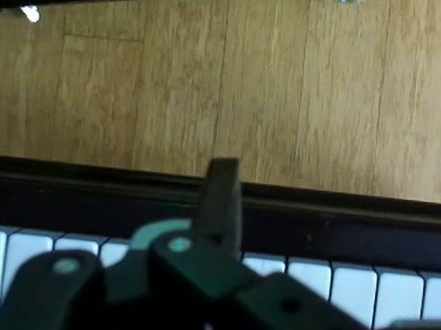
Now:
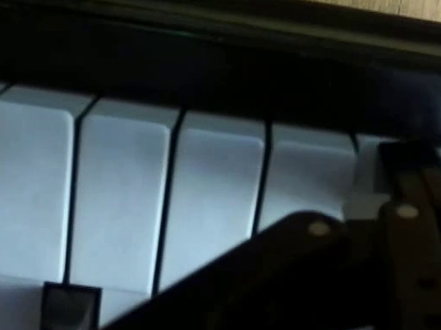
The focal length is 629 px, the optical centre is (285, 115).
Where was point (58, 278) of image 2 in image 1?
out of view
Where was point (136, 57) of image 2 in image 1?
[131, 215]
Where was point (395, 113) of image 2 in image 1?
[265, 238]
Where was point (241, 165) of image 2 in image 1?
hidden
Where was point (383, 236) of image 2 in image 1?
on the gripper
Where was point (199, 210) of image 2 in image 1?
hidden
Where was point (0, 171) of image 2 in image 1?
hidden
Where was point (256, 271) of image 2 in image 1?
on the gripper
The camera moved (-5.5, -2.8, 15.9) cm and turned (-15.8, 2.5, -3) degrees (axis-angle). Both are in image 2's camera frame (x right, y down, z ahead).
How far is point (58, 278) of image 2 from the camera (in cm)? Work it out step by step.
In image 1: out of view, so can't triangulate
Depth ≈ 16.2 cm
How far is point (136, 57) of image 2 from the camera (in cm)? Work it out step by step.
In image 1: (131, 215)
Lens distortion: small
Without the rotation = (131, 215) rotated by (15.8, -2.5, 3) degrees = (102, 32)
Shift in x = 102 − 136 = -34 px
Pixels from centre = 102 − 285 = -183 px
Depth = (focal length × move right − pixels from centre × move ahead) ÷ shift = (629 × (-5.5) − (-183) × 15.9) ÷ (-34) = (-3459.5 − (-2909.7)) ÷ (-34) = -549.8 ÷ (-34) = 16.2 cm
